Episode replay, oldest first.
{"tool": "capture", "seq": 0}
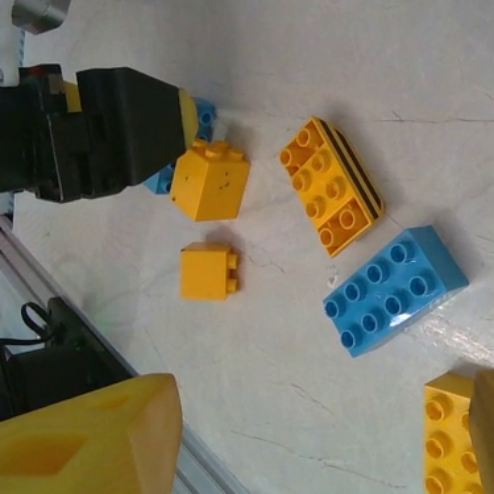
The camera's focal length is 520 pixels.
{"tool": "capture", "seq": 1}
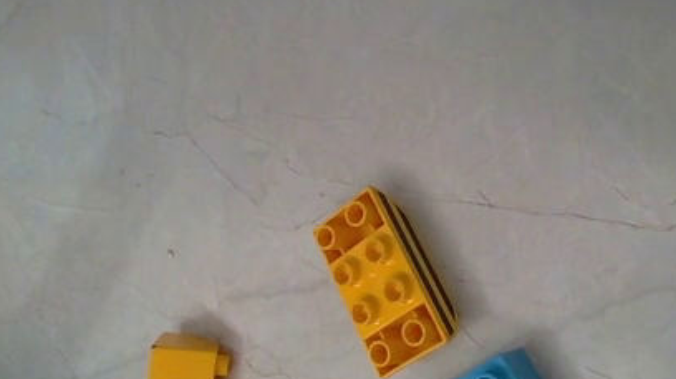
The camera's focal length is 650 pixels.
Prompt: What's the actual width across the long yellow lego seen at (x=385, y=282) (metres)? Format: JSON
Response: {"answer_m": 0.035}

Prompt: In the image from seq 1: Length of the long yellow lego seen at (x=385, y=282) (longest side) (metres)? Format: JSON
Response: {"answer_m": 0.062}

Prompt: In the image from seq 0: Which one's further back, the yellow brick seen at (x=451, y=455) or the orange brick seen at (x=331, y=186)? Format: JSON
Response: {"answer": "orange brick"}

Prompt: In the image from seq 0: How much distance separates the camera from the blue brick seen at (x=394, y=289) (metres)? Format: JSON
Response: {"answer_m": 0.226}

